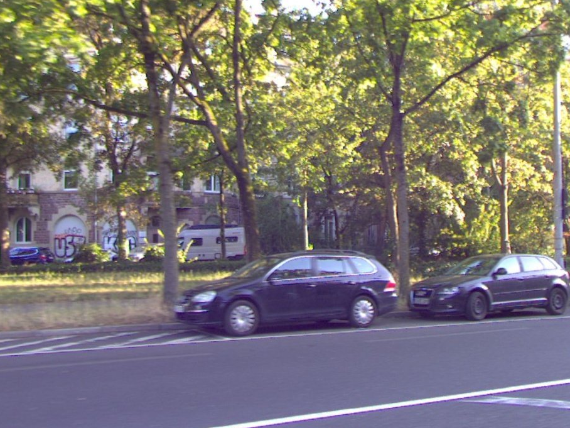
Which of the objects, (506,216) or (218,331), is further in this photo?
(506,216)

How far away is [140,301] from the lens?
41.8 feet

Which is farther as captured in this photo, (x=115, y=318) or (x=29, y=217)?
(x=29, y=217)

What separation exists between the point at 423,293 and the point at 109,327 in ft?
21.5

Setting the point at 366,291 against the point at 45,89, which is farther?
the point at 45,89

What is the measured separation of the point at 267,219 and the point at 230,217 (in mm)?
6473

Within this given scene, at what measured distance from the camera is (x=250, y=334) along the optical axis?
10.2 m

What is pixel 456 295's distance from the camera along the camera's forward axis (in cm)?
1320

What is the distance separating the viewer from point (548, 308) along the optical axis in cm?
1451

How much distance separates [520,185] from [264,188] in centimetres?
1761

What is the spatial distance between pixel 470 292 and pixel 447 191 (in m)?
12.9

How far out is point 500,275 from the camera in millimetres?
13744

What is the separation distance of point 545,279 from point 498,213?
903 centimetres

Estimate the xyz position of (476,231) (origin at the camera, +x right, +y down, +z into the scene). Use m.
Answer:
(7.51, 0.66, 24.27)

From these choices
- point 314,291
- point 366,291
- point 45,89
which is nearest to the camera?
point 314,291

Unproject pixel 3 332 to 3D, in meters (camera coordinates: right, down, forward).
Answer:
(-4.83, 1.95, 10.54)

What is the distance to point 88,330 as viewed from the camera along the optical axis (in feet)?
35.3

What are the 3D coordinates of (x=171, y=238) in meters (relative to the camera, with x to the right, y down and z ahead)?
(-2.38, 0.50, 12.95)

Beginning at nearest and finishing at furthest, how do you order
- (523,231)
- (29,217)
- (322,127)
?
(322,127) → (523,231) → (29,217)

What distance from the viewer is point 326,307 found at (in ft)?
38.0

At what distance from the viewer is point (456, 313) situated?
13.2m

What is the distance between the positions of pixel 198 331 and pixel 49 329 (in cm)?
278

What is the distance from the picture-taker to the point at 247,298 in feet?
35.8
